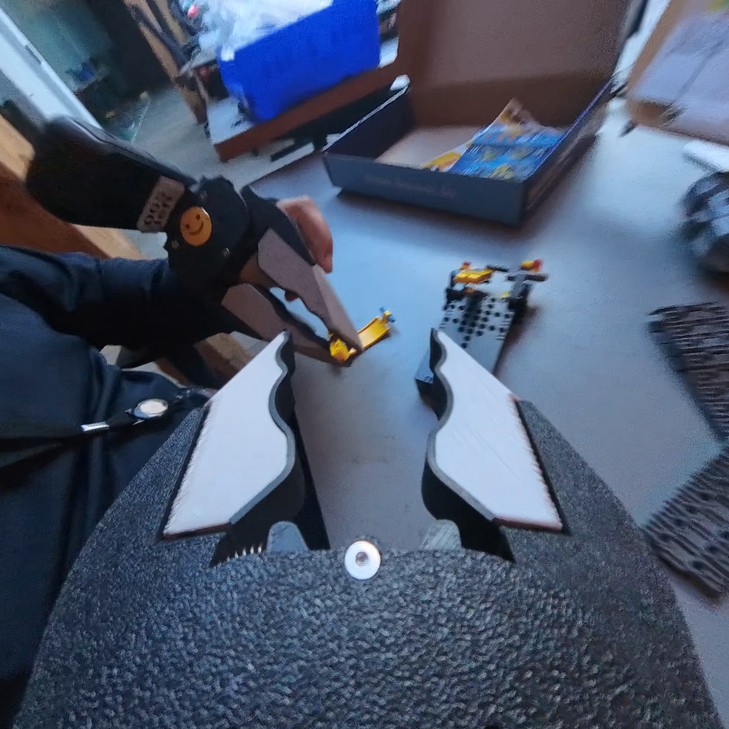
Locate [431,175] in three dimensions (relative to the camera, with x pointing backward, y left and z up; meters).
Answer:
(-0.376, -0.083, 0.232)

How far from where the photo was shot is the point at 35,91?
305.8 cm

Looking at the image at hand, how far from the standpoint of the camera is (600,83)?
1.265 feet

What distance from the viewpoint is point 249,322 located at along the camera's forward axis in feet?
0.711

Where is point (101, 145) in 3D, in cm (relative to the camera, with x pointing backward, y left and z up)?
(-13.5, 11.7, 9.7)

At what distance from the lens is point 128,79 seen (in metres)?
4.515

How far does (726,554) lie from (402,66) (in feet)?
2.302

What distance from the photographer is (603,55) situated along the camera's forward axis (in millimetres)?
374

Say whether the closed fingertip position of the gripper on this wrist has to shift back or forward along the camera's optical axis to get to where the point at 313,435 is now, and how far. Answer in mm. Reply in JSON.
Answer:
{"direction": "forward", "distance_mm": 130}

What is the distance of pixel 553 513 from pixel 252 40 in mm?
782

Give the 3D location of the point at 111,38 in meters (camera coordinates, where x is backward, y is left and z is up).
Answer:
(-4.225, 3.490, 4.502)

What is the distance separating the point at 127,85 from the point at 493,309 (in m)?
6.957

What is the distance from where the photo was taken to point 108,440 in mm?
243

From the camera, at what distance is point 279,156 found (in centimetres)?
243.9

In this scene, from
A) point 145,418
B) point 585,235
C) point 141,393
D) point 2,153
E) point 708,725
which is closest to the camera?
point 708,725

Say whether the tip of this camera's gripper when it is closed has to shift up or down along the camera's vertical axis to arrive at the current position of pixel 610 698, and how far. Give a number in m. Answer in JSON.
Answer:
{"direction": "down", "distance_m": 0.056}

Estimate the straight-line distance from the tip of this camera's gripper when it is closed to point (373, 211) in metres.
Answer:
0.377

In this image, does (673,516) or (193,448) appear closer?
(193,448)

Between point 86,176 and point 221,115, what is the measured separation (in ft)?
2.636

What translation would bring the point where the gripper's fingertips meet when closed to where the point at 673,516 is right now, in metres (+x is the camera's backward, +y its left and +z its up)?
(-0.026, -0.181, -0.103)

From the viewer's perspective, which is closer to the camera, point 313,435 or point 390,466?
point 390,466

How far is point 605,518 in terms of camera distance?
0.204 feet

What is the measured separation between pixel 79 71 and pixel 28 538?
6.496 metres

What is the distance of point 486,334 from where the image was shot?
26.2 centimetres

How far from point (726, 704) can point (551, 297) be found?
27.0 cm

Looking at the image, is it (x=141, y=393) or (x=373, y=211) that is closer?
(x=141, y=393)

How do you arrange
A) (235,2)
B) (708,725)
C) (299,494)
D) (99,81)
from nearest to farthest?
(708,725), (299,494), (235,2), (99,81)
